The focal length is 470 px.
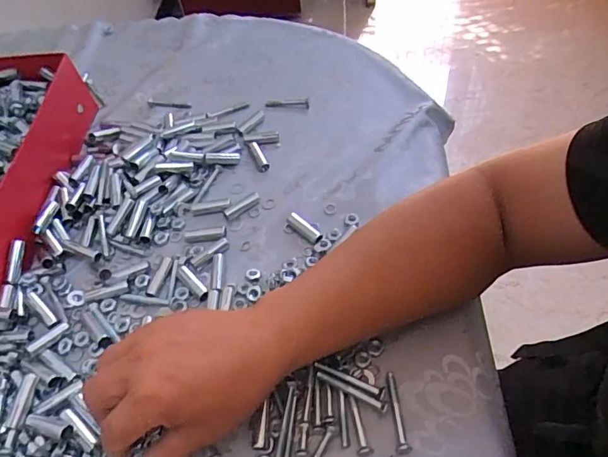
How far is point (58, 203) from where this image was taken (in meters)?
0.467

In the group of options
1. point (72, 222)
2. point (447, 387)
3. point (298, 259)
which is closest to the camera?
point (447, 387)

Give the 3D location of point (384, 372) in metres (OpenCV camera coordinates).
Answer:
(0.062, 0.111, 0.359)

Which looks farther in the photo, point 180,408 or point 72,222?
point 72,222

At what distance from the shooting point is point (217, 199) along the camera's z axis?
480mm

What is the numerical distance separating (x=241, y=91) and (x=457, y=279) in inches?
14.80

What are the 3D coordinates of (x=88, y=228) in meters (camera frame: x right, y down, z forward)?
(-0.220, 0.000, 0.475)

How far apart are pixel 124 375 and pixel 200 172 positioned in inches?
10.09

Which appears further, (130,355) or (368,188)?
(368,188)

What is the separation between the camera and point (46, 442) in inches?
13.36

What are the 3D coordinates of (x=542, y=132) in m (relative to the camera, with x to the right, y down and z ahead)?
(0.874, -0.351, 1.711)

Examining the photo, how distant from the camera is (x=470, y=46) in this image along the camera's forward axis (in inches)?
76.82

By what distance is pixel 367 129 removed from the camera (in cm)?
52.7

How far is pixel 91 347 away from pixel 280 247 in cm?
18.4

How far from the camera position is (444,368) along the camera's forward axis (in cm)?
36.1

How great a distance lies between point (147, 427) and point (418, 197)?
0.821ft

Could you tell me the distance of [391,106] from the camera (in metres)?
0.543

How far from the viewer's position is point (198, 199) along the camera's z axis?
1.577 feet

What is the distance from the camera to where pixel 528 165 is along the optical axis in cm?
34.5

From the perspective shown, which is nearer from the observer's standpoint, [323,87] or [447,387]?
[447,387]

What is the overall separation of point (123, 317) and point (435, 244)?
27.2 centimetres

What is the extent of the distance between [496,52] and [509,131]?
0.368 m

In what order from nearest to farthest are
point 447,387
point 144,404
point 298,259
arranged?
1. point 144,404
2. point 447,387
3. point 298,259
